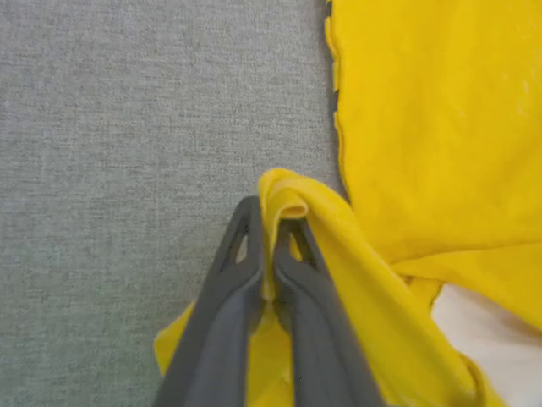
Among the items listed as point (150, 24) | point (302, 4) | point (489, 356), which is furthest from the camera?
point (302, 4)

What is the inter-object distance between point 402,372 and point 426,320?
0.063ft

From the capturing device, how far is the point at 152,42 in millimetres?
149

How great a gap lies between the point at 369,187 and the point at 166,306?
8.4cm

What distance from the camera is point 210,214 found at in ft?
0.47

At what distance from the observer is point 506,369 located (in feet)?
0.40

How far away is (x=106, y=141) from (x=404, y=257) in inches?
4.45

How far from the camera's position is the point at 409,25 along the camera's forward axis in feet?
0.61

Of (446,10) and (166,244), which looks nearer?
(166,244)

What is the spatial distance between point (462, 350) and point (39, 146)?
14.9 cm

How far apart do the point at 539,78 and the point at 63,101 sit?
8.42 inches

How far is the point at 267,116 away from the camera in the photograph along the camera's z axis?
0.15 m

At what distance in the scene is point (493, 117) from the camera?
0.18 meters

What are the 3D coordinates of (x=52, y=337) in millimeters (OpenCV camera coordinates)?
(-66, 40, 123)

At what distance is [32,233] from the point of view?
0.13 m

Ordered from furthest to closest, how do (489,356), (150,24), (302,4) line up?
(302,4) > (150,24) > (489,356)

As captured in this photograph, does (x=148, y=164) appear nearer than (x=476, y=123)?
Yes

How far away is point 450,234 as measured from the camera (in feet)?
0.53

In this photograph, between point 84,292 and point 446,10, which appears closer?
point 84,292

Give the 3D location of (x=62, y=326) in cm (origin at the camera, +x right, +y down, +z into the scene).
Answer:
(-6.3, 3.7, 12.5)

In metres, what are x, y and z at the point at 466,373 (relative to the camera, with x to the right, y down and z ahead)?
(0.049, 0.043, 0.107)

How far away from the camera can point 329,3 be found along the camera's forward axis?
17.4cm
